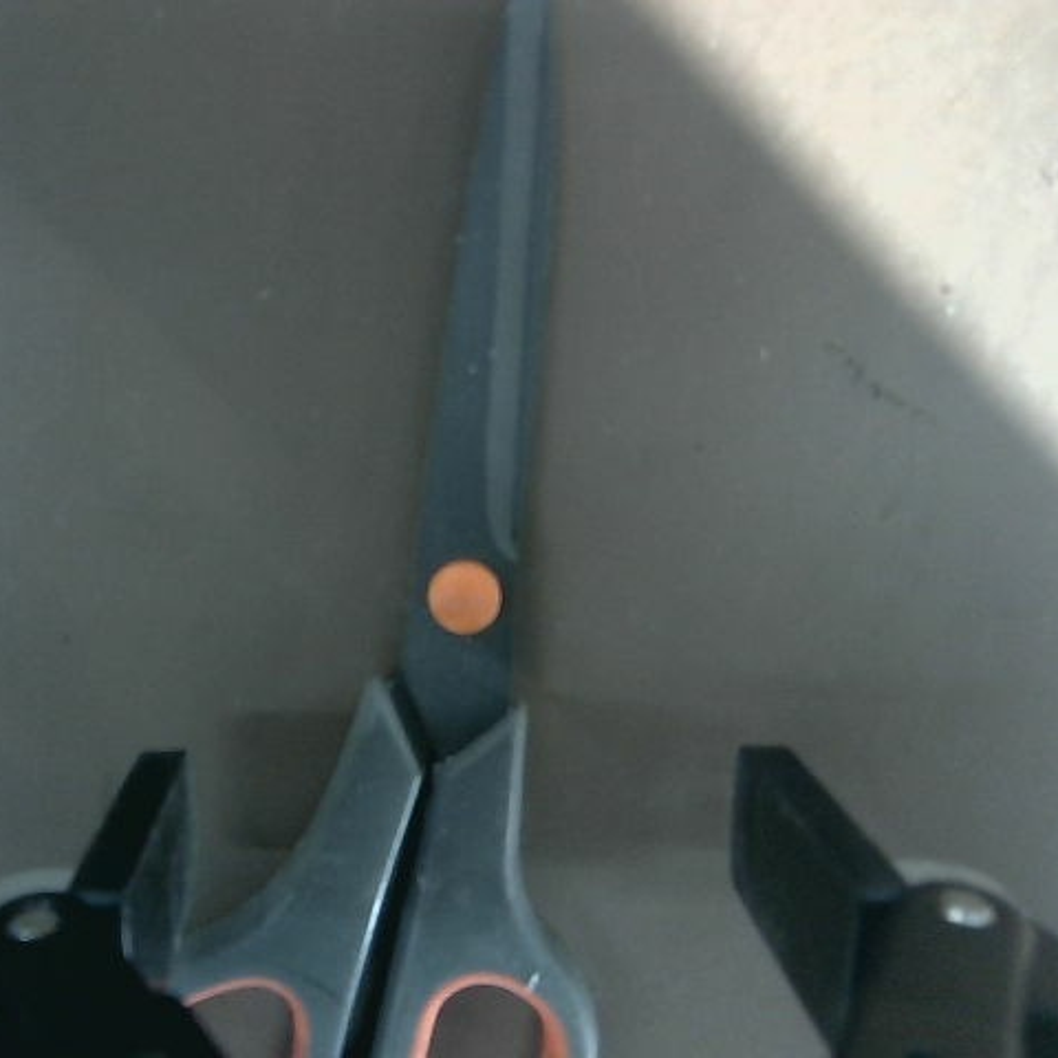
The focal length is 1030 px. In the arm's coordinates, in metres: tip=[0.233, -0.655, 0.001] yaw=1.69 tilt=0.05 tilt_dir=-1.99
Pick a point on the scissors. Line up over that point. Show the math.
Scissors: at (457, 640)
Where the gripper would land: (464, 775)
Offset right in the picture ≈ -0.001 m
Offset up in the picture ≈ 0.024 m
Picture right, in the arm's axes = (cos(yaw), sin(yaw)) = (cos(1.69), sin(1.69)) = (-0.119, 0.993)
Picture up, in the arm's axes = (-sin(yaw), cos(yaw)) = (-0.993, -0.119)
Move = offset right × picture right + offset up × picture up = -0.001 × (-0.119, 0.993) + 0.024 × (-0.993, -0.119) = (-0.024, -0.004) m
New position = tip + move = (0.233, -0.655) + (-0.024, -0.004) = (0.209, -0.659) m
Distance to move = √((-0.024)² + (-0.004)²) = 0.024 m
Already lined up (within 0.02 m)? 0.024 ≥ 0.02, so no
